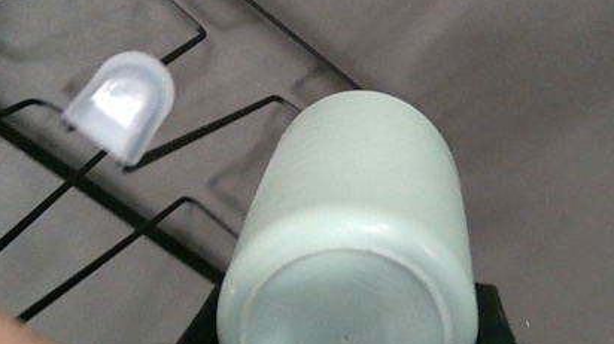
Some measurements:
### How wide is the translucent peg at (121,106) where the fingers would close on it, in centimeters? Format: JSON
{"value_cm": 1.8}

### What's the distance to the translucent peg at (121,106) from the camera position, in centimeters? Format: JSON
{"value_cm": 13.4}

